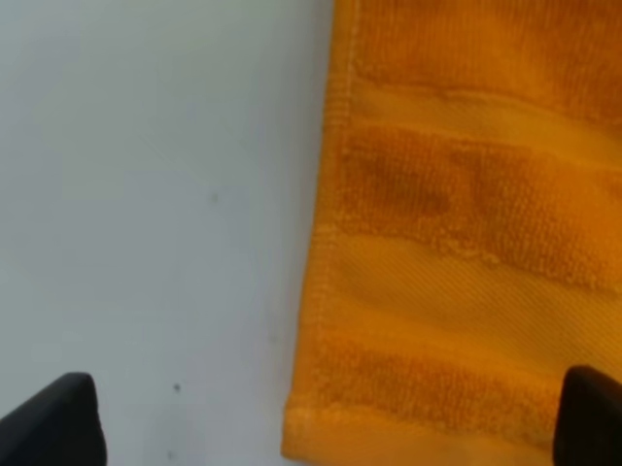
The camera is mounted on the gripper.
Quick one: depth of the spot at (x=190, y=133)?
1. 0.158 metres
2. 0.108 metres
1
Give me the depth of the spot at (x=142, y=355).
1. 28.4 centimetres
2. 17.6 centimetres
2
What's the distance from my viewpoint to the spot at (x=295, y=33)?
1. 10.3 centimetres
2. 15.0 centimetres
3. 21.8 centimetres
2
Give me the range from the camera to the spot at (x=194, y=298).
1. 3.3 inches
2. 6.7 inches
2
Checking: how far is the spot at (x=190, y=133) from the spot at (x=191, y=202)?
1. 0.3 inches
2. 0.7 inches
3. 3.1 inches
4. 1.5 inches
2
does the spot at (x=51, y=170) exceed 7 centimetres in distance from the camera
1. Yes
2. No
1
